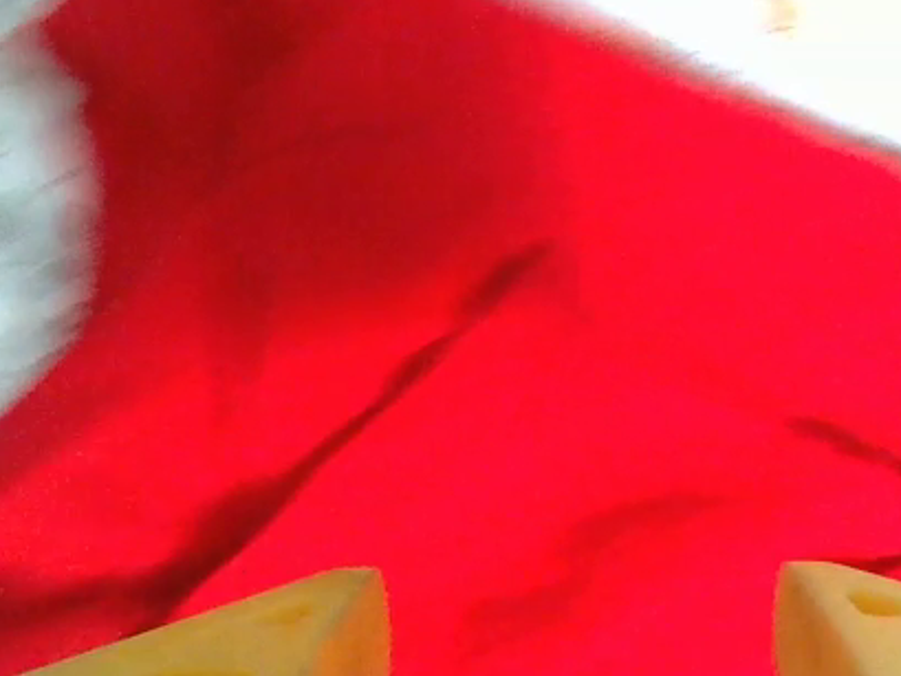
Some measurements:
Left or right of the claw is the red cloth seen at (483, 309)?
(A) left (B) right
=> A
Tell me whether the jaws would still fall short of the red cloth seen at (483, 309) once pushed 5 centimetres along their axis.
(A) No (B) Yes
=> B
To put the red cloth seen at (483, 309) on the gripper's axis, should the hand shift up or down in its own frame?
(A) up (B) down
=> B
